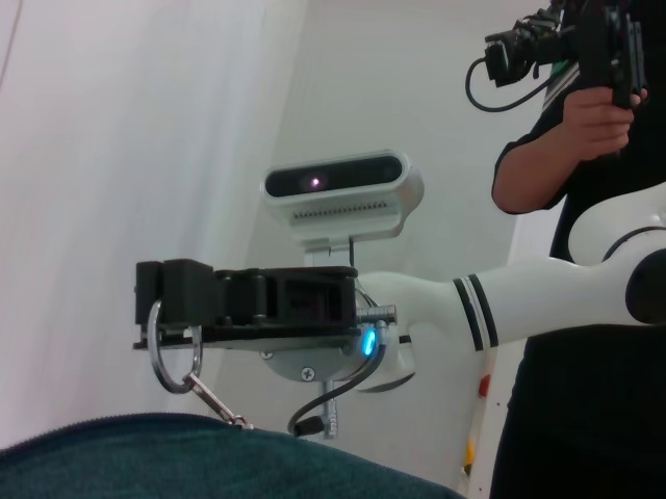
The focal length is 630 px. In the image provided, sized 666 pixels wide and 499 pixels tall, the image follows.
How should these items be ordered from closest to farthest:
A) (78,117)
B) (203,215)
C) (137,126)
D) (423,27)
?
(78,117)
(137,126)
(203,215)
(423,27)

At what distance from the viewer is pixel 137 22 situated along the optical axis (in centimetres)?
71.4

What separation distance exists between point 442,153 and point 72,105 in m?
0.94

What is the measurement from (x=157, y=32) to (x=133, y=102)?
0.09 m

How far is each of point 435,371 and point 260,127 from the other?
0.65 m

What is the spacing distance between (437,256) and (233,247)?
456mm

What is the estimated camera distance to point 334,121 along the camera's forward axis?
1411 mm

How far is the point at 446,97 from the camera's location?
1.42 metres

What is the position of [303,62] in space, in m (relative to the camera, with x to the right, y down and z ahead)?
(-0.051, -0.419, 1.403)

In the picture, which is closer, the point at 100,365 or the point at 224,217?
the point at 100,365

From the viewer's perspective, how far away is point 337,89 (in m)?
1.41

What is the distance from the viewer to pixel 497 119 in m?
1.42

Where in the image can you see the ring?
[172,359]

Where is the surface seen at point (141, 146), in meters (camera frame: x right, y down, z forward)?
(-0.232, -0.133, 0.798)

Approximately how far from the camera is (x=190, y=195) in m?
1.01

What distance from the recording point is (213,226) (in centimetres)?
115.3

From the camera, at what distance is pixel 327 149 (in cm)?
141.1

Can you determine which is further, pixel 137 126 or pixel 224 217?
pixel 224 217
